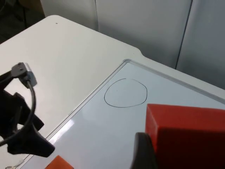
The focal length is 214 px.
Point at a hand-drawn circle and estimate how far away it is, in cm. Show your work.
Pixel: (125, 92)
Edge pixels: (105, 92), (147, 92)
Size in the image = 147 - 105 = 42 px
Actual size ≈ 13.0 cm
Distance = focal length * actual size / size in the image = 214 * 13.0 / 42 = 66.2 cm
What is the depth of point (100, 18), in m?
0.941
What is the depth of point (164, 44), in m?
0.802
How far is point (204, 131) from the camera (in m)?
0.091
